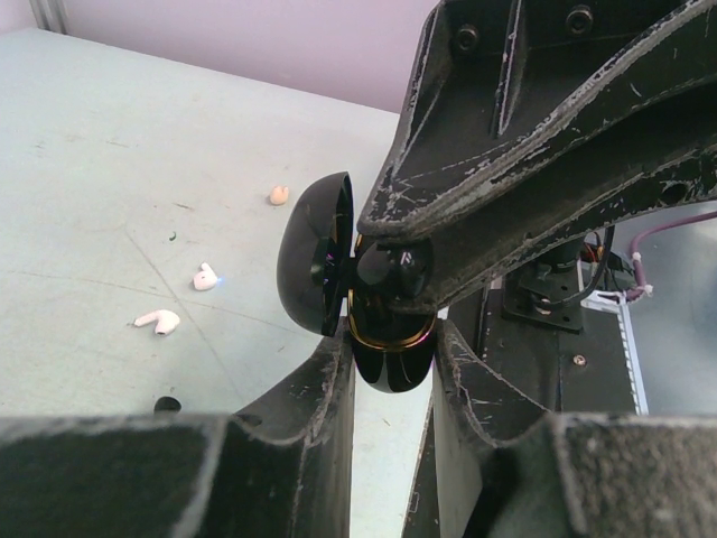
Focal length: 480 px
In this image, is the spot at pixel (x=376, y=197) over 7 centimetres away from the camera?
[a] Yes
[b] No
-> [a]
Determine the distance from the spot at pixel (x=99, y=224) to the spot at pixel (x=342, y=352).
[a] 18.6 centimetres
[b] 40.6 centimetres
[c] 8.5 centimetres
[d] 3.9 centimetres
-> [b]
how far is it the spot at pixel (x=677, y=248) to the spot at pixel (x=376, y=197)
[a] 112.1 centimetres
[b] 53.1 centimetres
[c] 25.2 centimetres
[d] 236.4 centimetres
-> [b]
